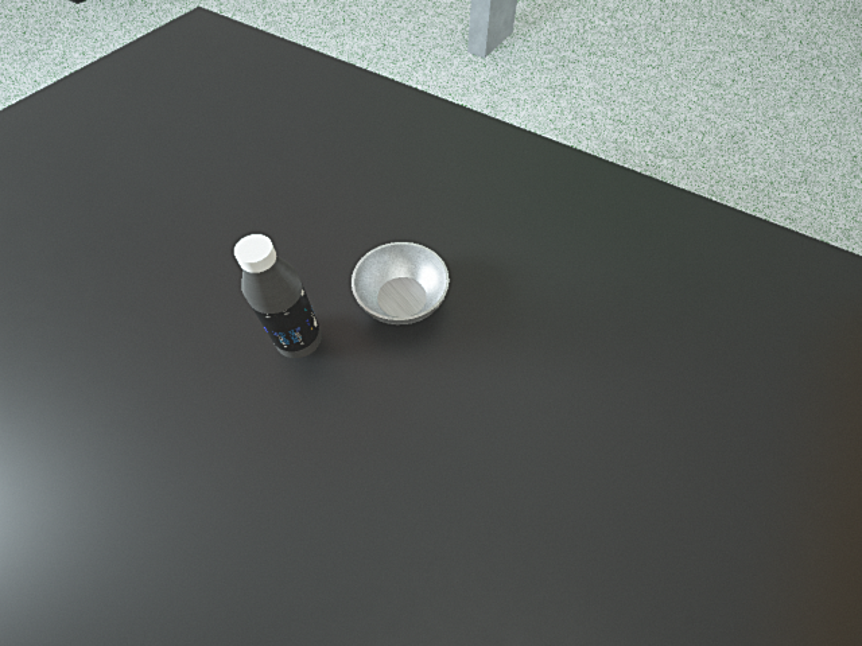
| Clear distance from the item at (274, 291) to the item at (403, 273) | 45 millimeters |
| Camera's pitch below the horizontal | 58° |
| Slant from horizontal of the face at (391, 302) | 0° |
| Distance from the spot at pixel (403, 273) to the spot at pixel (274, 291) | 179 millimeters |
